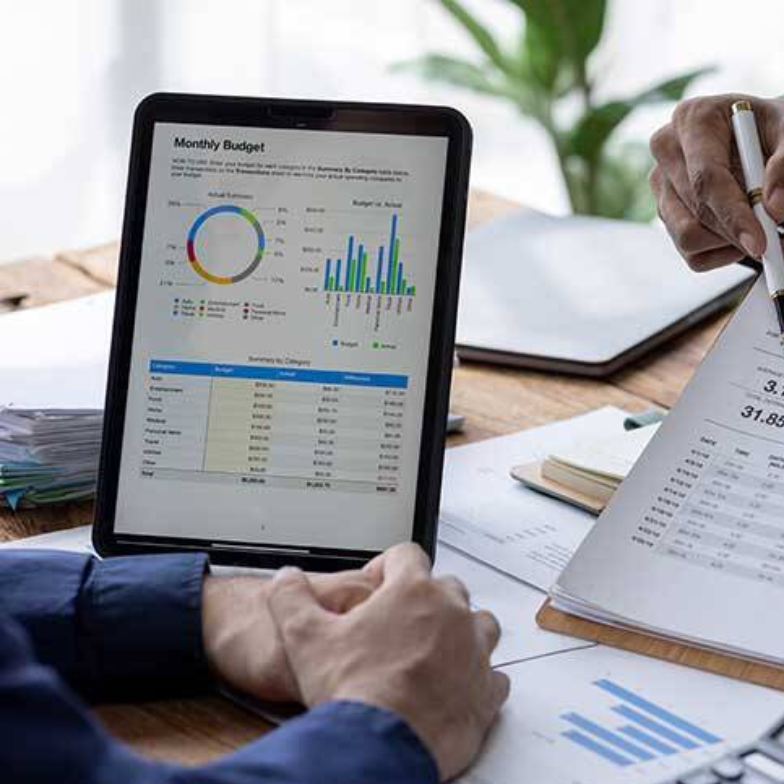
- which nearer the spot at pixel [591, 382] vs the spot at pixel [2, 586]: spot at pixel [2, 586]
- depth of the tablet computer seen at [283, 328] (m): 1.41
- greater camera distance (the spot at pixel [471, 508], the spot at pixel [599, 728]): spot at pixel [471, 508]
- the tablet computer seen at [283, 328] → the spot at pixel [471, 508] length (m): 0.17
